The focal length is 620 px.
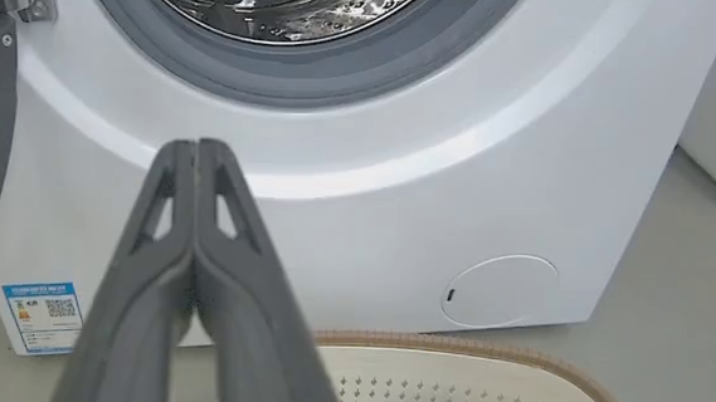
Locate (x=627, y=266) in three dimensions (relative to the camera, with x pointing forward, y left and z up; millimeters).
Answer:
(841, -313, -75)

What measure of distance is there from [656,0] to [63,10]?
42.3 centimetres

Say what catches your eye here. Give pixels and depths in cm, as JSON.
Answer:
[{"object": "basket", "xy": [473, 354], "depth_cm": 54.6}]

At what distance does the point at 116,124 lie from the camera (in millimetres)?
461

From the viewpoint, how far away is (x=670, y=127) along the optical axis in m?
0.563

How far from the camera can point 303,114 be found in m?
0.496

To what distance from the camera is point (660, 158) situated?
1.920ft

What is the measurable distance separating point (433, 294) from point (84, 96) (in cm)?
38.9

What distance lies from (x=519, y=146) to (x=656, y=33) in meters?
0.127

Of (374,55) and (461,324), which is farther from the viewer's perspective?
(461,324)

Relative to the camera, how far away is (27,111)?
41.5 cm

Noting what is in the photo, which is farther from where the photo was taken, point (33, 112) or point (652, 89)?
point (652, 89)

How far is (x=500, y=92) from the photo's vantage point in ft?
1.711

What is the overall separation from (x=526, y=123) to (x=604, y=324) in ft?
1.126

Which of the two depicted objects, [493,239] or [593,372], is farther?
[593,372]

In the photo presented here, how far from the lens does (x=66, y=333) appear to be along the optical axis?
0.590 meters

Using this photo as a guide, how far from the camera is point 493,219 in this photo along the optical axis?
594 mm

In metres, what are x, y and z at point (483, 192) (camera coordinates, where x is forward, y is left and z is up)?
(0.569, -0.103, 0.009)
